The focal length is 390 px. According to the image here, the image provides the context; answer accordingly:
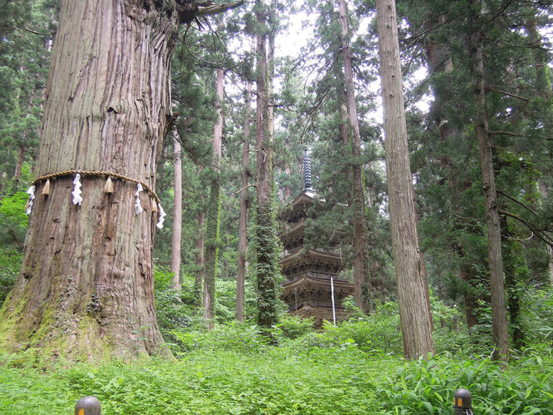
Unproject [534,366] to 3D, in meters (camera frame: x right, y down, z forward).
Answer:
(2.59, 1.59, 3.91)

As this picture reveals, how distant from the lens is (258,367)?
4.37m

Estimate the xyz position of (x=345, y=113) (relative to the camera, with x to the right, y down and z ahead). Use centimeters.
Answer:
(345, -473, 1955)

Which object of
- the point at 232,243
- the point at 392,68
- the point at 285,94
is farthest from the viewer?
the point at 232,243

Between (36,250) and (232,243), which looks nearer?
(36,250)

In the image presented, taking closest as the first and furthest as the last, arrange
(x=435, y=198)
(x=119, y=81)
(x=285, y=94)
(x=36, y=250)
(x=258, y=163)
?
(x=36, y=250), (x=119, y=81), (x=435, y=198), (x=258, y=163), (x=285, y=94)

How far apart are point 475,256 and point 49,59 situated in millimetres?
16129

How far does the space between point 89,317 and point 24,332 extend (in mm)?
557

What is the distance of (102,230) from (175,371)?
168 cm

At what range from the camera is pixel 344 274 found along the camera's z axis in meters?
24.0

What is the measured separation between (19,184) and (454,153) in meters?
14.9

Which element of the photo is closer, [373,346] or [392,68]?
[392,68]

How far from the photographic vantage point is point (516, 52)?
297 inches

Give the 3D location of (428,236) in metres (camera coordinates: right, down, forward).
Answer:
(3.25, 0.61, 8.32)

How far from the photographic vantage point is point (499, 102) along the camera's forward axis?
21.9 ft

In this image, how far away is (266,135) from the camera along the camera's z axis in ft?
45.8

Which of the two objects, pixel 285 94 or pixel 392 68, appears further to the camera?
pixel 285 94

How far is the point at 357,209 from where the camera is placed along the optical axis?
1583cm

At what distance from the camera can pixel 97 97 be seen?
457 cm

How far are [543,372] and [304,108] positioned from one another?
690 inches

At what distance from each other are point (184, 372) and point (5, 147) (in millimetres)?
19240

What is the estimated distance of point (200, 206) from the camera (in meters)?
18.0

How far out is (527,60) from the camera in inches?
305
